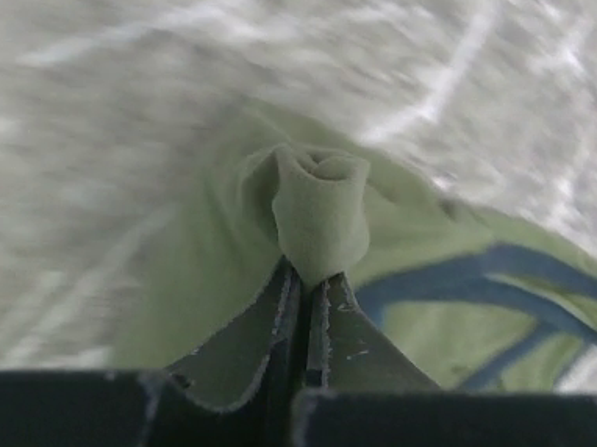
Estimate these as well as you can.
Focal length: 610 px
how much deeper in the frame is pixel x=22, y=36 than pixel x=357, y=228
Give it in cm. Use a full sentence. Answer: In this image, pixel x=22, y=36 is behind pixel x=357, y=228 by roughly 7.3 centimeters.
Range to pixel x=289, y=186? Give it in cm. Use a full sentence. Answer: The photo places pixel x=289, y=186 at a depth of 14.4 centimeters.
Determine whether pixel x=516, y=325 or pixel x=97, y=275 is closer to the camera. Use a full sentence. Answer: Of the two, pixel x=516, y=325 and pixel x=97, y=275, the one nearest the camera is pixel x=97, y=275.
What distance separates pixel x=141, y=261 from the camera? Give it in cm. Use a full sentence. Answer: Pixel x=141, y=261 is at a depth of 26.9 centimeters.
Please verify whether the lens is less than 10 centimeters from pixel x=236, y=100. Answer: Nope.
